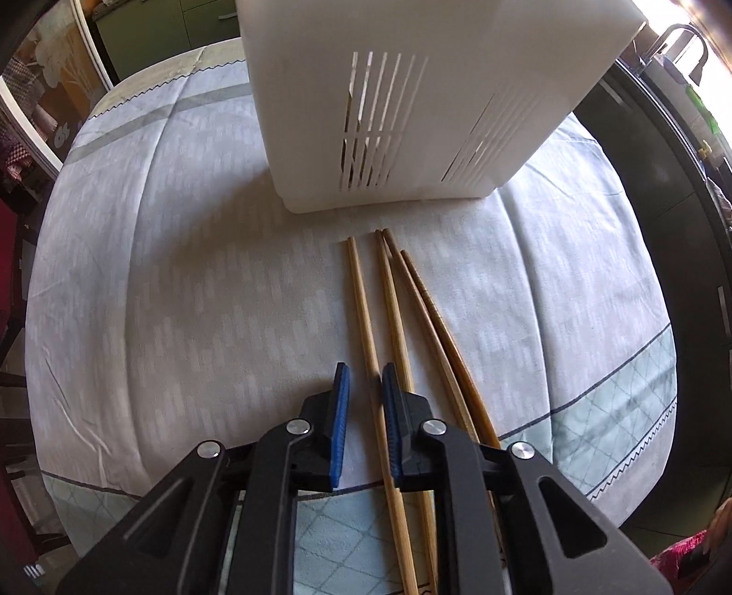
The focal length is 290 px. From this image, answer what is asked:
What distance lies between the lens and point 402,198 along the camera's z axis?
6.03 inches

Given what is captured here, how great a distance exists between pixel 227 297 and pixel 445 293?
0.11 m

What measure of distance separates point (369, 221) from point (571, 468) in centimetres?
20.6

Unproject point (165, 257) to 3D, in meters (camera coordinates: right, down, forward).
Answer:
(-0.113, -0.023, 0.133)

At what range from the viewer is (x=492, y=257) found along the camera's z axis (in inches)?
6.23

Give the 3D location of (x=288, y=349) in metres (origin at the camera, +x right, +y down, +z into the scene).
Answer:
(-0.036, 0.024, 0.130)

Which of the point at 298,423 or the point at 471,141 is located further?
the point at 471,141

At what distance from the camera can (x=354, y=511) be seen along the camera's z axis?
0.369 ft

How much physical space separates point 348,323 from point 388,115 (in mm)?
93

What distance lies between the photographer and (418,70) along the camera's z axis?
2.71 inches

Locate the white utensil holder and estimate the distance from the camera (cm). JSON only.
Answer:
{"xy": [413, 113], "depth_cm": 8.9}

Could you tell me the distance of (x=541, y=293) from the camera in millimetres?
157

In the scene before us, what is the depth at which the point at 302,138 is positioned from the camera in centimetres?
9.3

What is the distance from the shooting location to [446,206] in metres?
0.16

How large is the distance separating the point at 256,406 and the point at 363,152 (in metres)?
0.12

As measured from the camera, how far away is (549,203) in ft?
0.59

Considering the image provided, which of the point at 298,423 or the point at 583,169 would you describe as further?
the point at 583,169

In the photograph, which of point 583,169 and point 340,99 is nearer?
point 340,99
